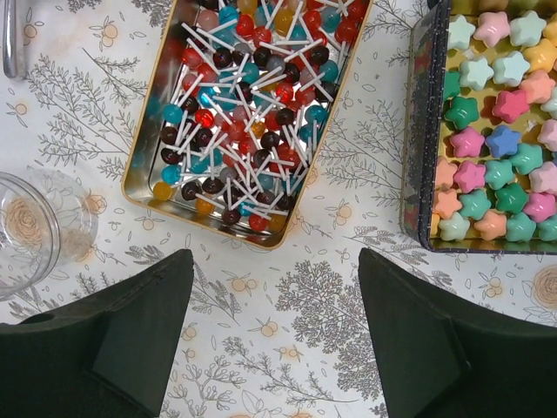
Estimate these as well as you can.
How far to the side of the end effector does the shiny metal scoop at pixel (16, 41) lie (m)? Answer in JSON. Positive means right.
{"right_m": -0.195}
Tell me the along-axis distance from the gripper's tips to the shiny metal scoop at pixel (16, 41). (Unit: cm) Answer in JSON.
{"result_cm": 17.8}
